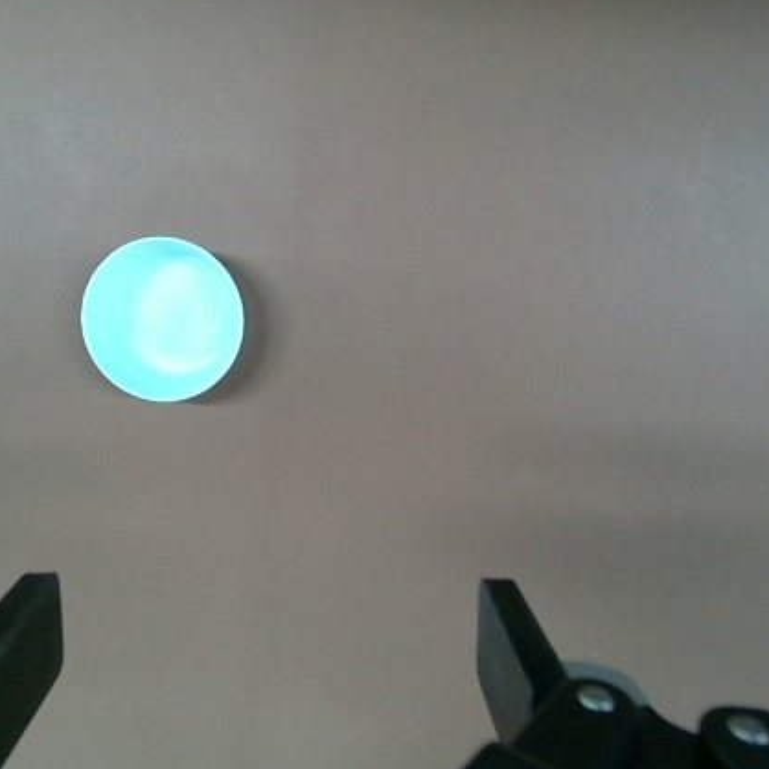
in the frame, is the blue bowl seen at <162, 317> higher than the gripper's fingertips yes
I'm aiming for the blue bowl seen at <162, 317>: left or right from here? left
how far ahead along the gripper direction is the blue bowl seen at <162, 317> around 398 mm
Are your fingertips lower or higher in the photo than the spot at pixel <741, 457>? lower
